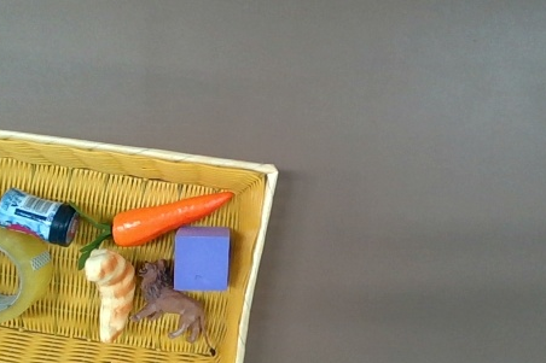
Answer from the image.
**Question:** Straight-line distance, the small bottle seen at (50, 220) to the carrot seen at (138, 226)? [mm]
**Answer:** 96 mm.

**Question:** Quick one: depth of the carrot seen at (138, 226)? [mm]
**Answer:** 533 mm.

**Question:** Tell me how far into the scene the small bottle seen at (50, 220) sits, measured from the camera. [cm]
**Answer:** 51.8 cm.

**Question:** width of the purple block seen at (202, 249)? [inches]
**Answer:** 2.4 in.

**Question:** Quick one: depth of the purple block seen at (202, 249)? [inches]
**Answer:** 20.3 in.

